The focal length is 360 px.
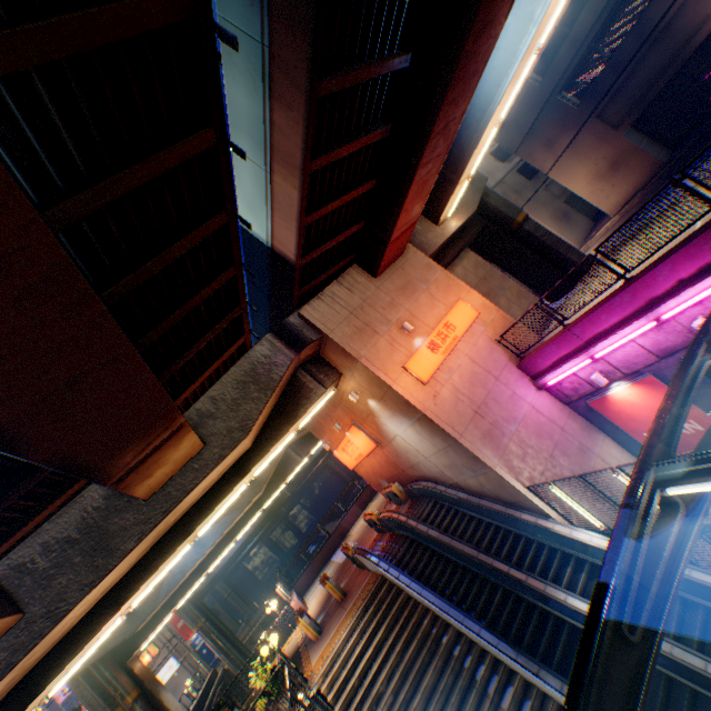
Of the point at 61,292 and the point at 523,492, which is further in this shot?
the point at 523,492

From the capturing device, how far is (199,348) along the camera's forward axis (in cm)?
995

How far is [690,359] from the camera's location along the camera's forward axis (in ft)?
18.6

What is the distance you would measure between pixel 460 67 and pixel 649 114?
962 inches

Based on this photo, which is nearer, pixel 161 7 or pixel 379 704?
pixel 161 7

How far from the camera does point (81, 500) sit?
9.84 meters

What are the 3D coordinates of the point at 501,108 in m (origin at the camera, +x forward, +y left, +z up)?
(13.55, -5.57, 9.42)

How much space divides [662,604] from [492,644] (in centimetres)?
806

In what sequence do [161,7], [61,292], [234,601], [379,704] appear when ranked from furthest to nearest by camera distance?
1. [234,601]
2. [379,704]
3. [161,7]
4. [61,292]

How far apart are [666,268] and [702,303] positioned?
127 centimetres

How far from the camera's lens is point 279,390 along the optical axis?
42.8ft

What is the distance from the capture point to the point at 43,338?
13.9 feet

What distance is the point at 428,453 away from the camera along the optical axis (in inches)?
578

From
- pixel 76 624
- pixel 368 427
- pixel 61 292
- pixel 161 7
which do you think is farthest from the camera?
pixel 368 427

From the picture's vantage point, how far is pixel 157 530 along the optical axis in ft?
33.3

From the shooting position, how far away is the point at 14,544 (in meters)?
9.41

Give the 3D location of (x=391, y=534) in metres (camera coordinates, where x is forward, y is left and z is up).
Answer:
(16.70, -1.70, -8.43)

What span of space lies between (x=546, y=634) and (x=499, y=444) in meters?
5.46

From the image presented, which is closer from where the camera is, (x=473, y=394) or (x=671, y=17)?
(x=473, y=394)

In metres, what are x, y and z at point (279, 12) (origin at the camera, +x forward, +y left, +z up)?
(6.51, 1.39, 6.28)

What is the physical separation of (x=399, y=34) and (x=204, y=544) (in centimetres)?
2539

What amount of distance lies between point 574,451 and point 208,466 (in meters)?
12.8

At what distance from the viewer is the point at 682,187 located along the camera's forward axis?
810 centimetres
